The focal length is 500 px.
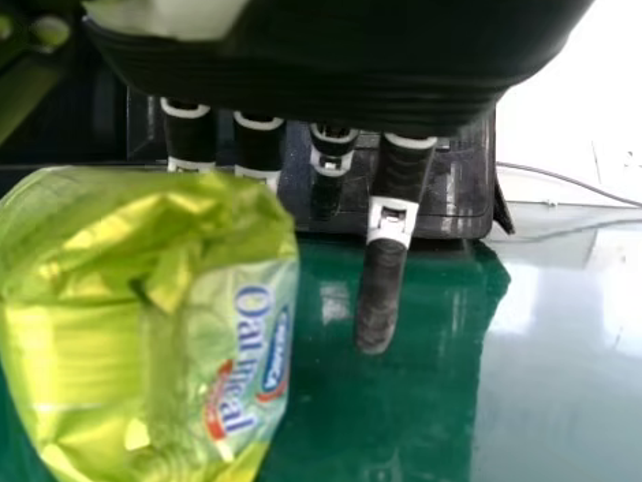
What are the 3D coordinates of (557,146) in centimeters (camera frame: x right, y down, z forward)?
(31.6, -12.2, 61.6)

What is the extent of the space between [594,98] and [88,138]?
2.156ft

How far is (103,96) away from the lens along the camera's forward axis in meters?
0.57

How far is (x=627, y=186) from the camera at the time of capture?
22.82 inches

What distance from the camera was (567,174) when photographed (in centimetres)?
60.7

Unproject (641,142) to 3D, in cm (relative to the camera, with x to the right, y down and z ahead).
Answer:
(43.1, -12.6, 58.1)

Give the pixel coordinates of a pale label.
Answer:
[250, 352]

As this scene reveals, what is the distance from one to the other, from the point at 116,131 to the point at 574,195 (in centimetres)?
59.4

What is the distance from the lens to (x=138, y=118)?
610 mm

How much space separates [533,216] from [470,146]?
37.7 centimetres

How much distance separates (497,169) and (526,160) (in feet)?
0.14

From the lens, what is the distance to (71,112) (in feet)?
1.73

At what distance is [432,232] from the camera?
267 mm

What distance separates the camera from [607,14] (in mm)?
579

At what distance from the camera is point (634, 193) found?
57.4 cm
